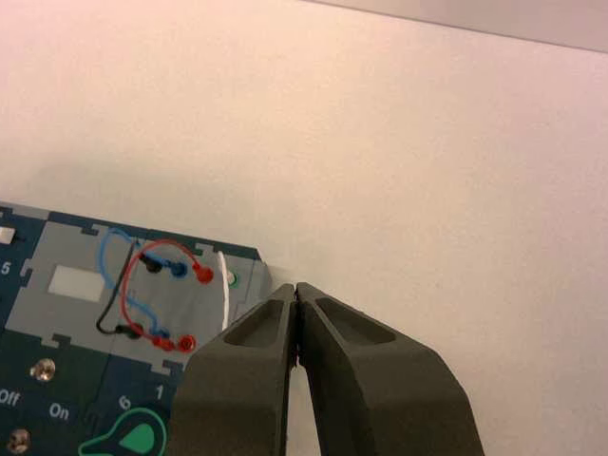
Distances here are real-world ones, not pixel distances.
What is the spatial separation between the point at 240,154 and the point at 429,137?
21.9cm

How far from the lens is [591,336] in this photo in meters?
0.394

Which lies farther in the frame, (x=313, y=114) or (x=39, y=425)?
(x=313, y=114)

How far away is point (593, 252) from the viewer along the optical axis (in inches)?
16.68

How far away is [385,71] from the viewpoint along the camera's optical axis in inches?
20.09

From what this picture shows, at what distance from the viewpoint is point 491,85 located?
1.640 ft

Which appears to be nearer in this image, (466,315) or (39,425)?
(39,425)

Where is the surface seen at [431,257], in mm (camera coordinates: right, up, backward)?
(129, -31, -423)

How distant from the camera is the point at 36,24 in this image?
0.561 metres

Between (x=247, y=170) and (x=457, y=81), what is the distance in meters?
0.277

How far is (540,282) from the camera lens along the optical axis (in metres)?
0.413

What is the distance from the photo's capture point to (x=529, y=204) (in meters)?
0.443

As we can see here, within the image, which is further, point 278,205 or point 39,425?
point 278,205

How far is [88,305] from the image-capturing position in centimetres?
32.3

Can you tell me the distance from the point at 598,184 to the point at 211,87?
1.490 feet

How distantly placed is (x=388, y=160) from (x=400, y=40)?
7.03 inches

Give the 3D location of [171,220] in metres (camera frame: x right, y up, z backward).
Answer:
(-0.149, 0.008, -0.442)

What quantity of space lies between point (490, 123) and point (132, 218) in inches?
16.69

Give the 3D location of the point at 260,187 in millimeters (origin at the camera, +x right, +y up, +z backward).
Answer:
(-50, 46, -455)

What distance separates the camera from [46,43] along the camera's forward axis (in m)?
0.547

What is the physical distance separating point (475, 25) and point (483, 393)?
42.6cm
